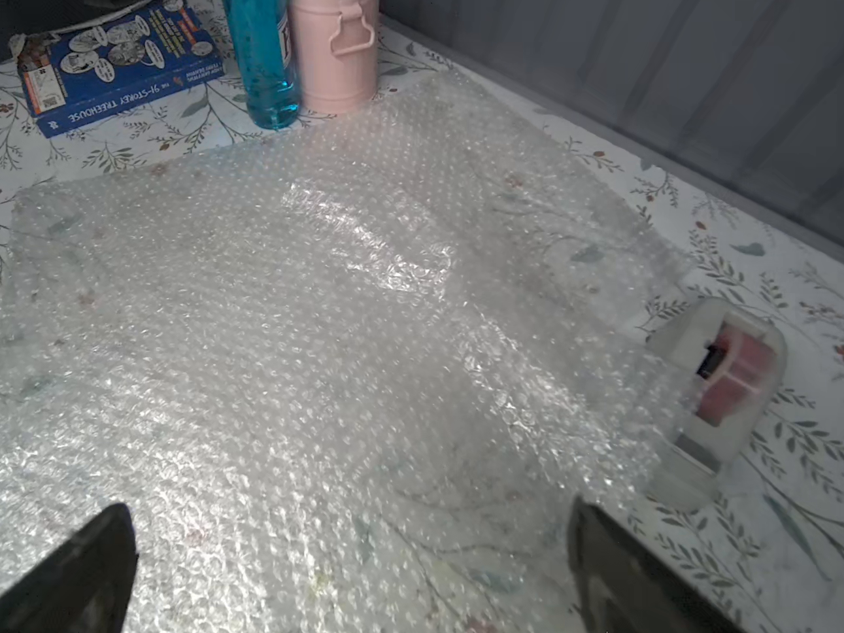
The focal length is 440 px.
Operator: Someone directly in front of the camera, looking back at it, wants to face the blue book. Should they turn right or left?
Robot: right
Operator: If I pad the canvas so the blue book ends up centred, which side needs no padding, left or right?
Robot: right
